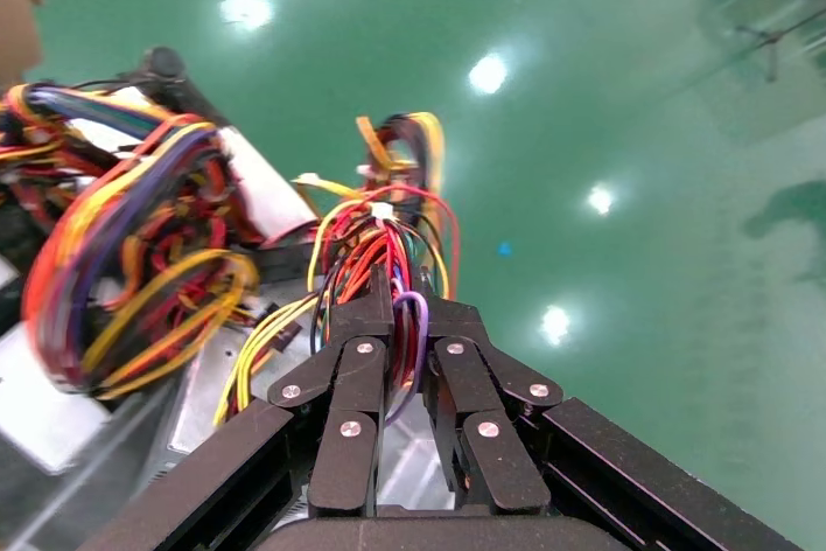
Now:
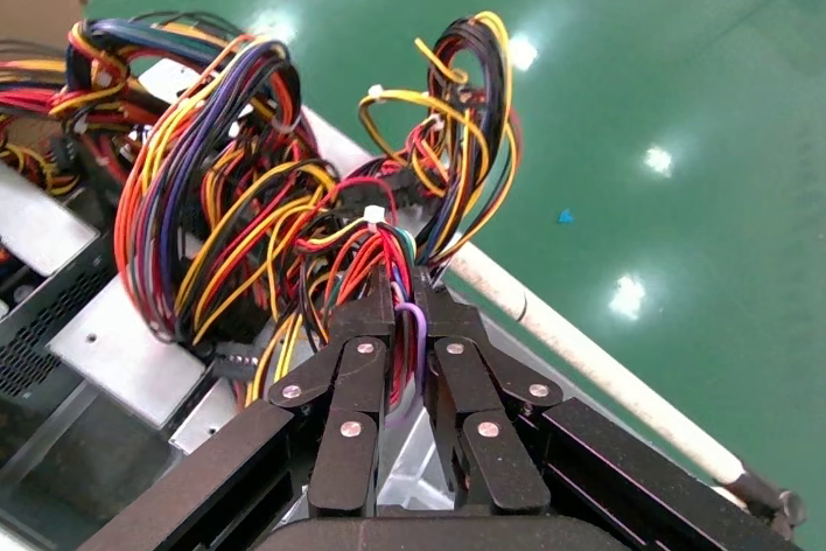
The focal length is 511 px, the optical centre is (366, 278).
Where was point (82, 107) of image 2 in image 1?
[13, 161]
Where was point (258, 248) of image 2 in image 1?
[177, 314]
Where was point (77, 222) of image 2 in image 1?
out of view
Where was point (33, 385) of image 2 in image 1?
out of view
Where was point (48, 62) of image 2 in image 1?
out of view
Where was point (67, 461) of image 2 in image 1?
out of view
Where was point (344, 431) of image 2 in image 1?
on the gripper
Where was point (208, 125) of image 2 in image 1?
[130, 212]
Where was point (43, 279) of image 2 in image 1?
out of view
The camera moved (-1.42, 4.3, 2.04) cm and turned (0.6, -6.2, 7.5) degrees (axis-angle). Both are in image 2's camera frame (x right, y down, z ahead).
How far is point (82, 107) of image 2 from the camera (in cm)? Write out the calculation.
Match in image 1: (13, 161)
Lens distortion: small
Corrected for the turn = (13, 161) rotated by (-0.6, 6.2, -7.5) degrees = (79, 214)
Shift in y = 214 - 107 = 107 px
Pixels from centre = 214 - 278 = -64 px
Depth = (focal length · move down - pixels from centre · move ahead) / shift = (511 · 4.3 - (-64) · 2.04) / 107 = (2197.3 - (-130.56)) / 107 = 2327.86 / 107 = 21.8 cm
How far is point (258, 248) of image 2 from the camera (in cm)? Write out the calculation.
Match in image 1: (177, 314)
Lens distortion: small
Corrected for the turn = (177, 314) rotated by (-0.6, 6.2, -7.5) degrees = (244, 338)
Shift in y = 338 - 248 = 90 px
Pixels from centre = 338 - 278 = 60 px
Depth = (focal length · move down - pixels from centre · move ahead) / shift = (511 · 4.3 - 60 · 2.04) / 90 = (2197.3 - 122.4) / 90 = 2074.9 / 90 = 23.1 cm
